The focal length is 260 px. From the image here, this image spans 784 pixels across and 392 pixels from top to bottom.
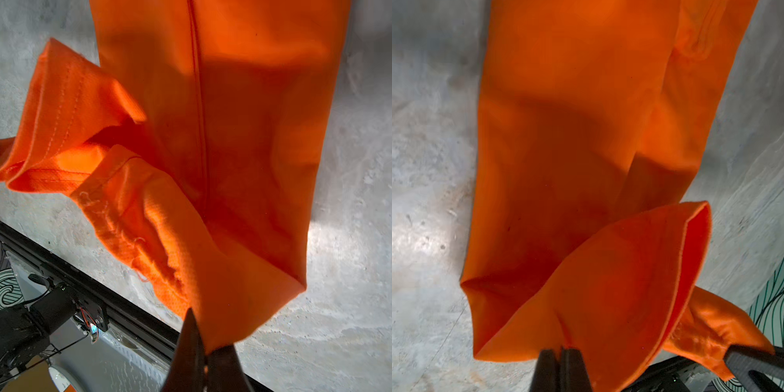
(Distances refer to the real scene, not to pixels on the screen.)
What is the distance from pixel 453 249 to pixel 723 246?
0.373 metres

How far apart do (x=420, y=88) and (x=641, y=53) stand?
130 mm

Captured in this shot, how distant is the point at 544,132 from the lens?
16.7cm

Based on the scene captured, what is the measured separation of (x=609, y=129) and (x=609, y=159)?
0.019m

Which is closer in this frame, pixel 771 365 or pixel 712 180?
pixel 771 365

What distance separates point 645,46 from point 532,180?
10.5cm

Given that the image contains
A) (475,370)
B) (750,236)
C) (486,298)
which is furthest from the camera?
(750,236)

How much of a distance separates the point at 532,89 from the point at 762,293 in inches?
29.10

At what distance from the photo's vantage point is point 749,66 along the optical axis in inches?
10.59

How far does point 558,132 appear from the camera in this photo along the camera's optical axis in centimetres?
17.0

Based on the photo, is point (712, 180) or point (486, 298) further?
point (712, 180)

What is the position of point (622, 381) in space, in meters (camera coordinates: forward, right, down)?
(0.099, 0.013, 0.067)

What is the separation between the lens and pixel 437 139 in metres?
0.141

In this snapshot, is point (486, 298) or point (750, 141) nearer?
point (486, 298)

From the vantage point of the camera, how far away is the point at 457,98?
14.0 cm

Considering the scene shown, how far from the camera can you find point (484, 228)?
0.168 meters

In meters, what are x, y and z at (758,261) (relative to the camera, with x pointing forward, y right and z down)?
(0.526, 0.316, 0.117)

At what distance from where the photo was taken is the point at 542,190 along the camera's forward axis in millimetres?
177

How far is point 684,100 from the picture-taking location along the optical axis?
0.720 ft

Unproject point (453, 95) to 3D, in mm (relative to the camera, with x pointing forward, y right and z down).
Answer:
(138, -74, -50)

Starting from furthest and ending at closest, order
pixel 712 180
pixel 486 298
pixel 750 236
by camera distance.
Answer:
1. pixel 750 236
2. pixel 712 180
3. pixel 486 298

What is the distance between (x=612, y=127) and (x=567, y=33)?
0.191ft

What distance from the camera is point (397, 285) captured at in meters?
0.157
